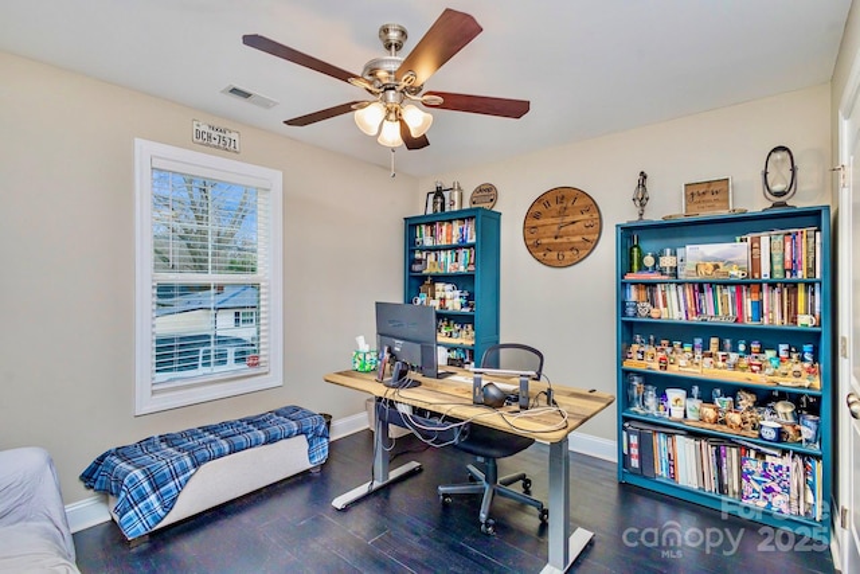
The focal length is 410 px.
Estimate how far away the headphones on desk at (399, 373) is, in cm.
233.2
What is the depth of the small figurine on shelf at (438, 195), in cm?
420.7
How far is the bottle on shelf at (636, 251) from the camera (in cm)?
291.0
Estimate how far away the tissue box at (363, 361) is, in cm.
270.5
